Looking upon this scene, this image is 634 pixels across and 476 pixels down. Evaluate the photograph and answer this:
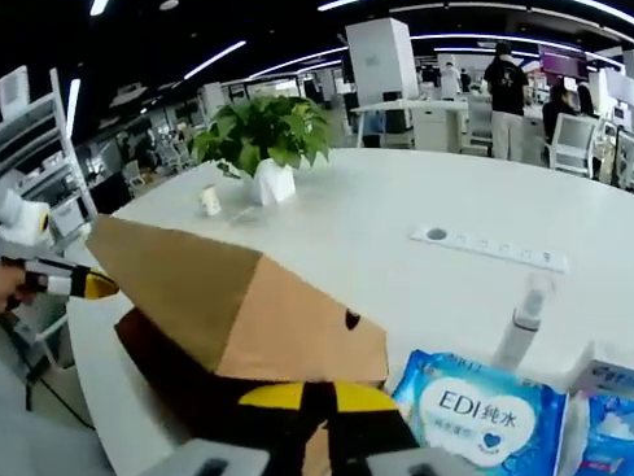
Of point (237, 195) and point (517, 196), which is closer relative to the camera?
point (517, 196)

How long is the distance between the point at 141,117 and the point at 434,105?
6.150 metres

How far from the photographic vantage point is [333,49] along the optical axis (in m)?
5.262

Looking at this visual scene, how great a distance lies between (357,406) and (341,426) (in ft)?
0.046

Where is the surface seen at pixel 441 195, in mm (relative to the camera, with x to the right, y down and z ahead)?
(298, -105, 605)

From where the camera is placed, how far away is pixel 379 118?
408.1cm

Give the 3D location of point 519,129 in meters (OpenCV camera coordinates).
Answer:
(1.914, -1.068, 1.929)

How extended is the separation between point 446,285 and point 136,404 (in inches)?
18.11

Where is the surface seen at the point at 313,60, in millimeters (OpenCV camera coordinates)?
(-98, -4441, 5784)

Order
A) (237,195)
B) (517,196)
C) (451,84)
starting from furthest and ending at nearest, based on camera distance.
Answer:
1. (451,84)
2. (237,195)
3. (517,196)

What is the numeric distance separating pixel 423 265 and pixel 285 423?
0.372 meters

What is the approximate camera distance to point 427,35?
4737mm

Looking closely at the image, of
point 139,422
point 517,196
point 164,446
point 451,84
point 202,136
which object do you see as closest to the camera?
point 164,446

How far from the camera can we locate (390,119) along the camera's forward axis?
4.188 m

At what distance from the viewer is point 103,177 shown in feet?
14.958

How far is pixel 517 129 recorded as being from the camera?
1.936m

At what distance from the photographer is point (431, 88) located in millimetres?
4319

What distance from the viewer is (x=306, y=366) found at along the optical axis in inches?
3.95

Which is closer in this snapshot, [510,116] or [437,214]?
[437,214]

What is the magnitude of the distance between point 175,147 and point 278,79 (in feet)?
10.012

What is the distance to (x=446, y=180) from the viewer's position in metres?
0.674

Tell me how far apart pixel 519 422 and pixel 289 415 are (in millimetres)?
208

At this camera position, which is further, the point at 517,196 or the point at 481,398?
the point at 517,196
